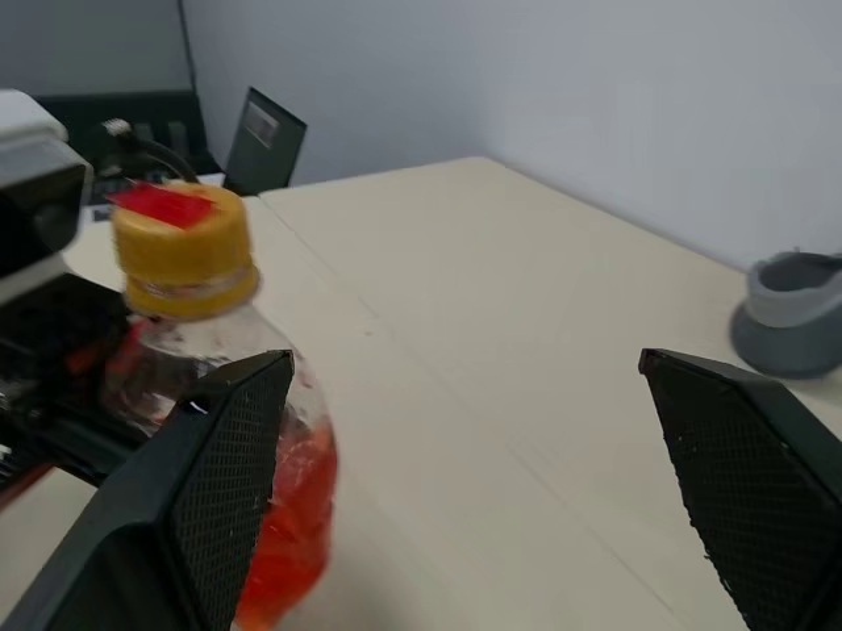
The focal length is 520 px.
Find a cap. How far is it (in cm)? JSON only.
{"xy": [182, 251], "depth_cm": 11.6}
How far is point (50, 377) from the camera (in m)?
0.148
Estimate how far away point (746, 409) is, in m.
0.071
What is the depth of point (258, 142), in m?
0.936
